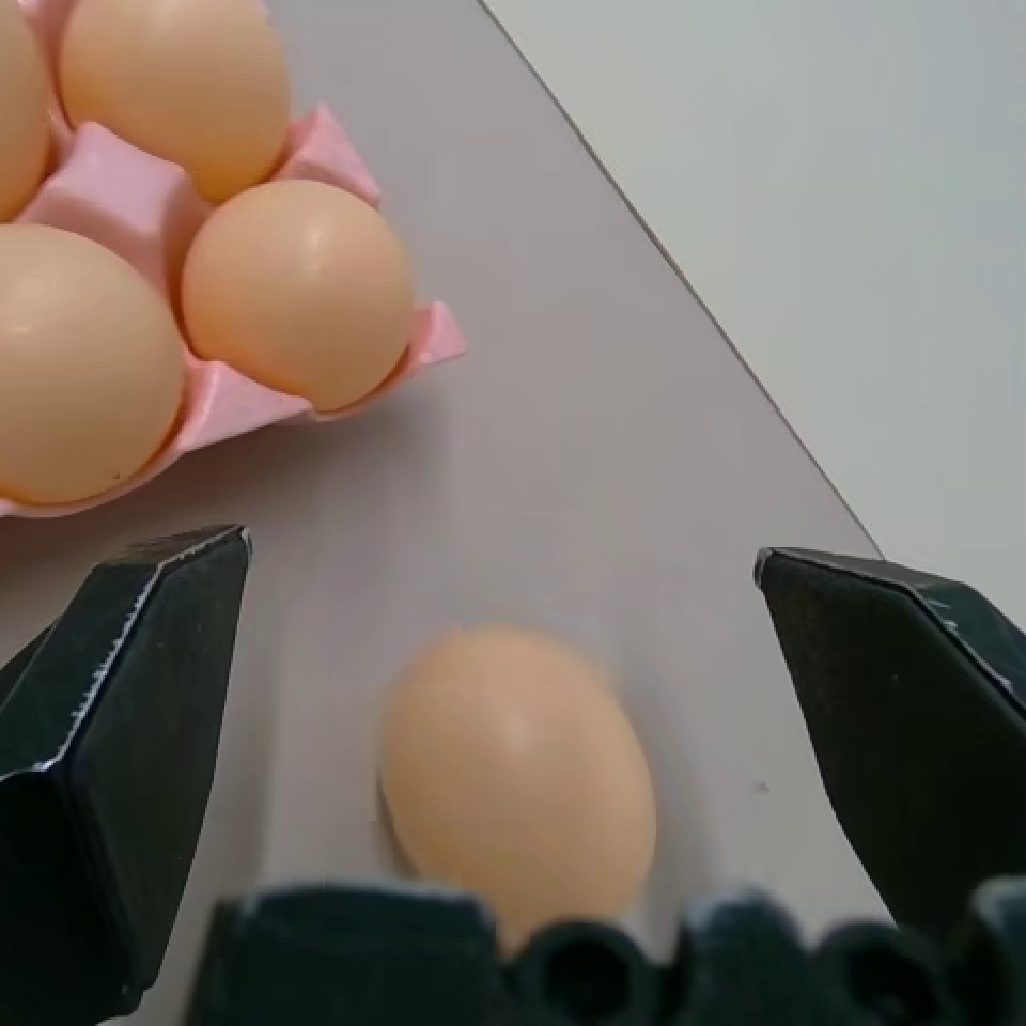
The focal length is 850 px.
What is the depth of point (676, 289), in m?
0.253
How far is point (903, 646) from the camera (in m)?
0.073
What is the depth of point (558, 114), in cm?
27.9
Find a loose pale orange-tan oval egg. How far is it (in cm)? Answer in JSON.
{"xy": [518, 772], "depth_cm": 11.8}
